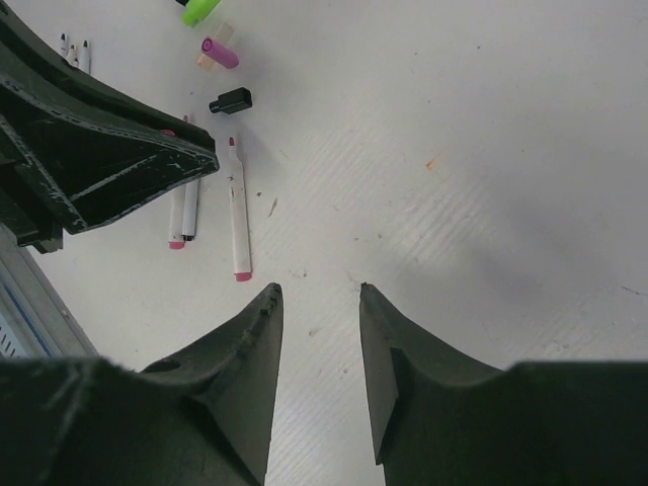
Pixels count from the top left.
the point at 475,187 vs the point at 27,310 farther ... the point at 27,310
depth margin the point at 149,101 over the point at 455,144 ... 4.0in
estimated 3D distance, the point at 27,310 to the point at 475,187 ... 18.6in
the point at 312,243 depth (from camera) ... 11.3in
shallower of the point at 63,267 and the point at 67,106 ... the point at 67,106
